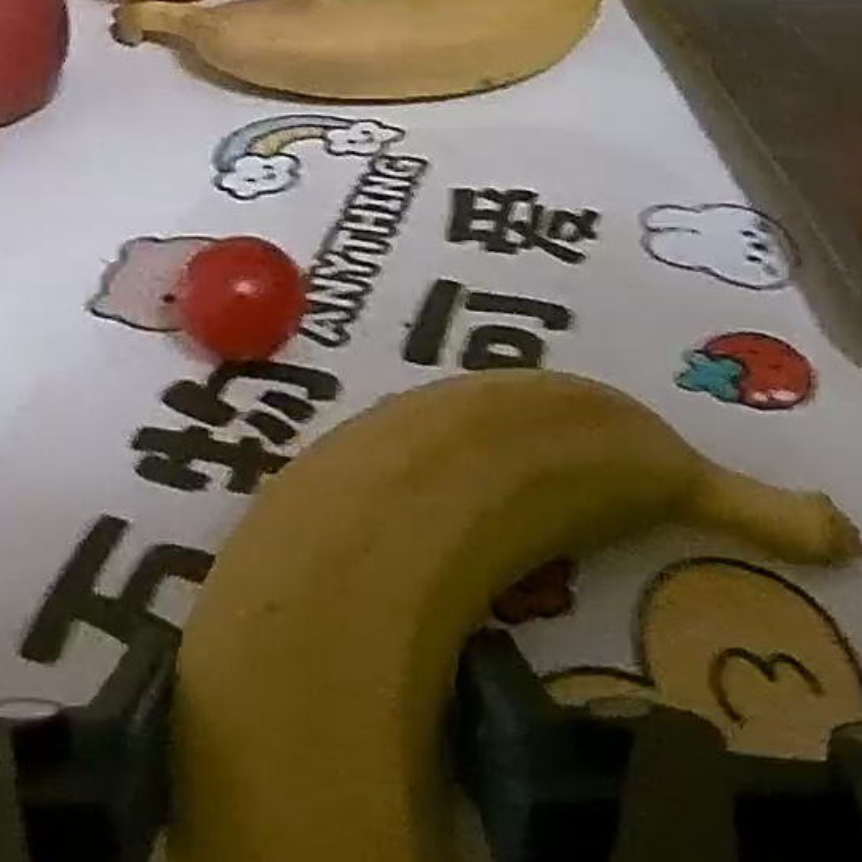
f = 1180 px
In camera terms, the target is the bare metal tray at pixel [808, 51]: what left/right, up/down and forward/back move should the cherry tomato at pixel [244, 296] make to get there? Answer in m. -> 0.185 to the right, then 0.098 up, then 0.149 forward
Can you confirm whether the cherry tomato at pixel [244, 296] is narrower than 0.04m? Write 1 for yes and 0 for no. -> 1
